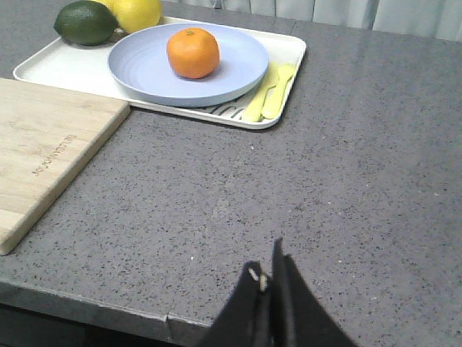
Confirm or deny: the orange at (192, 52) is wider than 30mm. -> yes
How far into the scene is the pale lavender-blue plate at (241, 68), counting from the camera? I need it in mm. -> 612mm
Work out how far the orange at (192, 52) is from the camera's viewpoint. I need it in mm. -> 547mm
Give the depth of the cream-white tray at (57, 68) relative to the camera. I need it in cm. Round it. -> 60cm
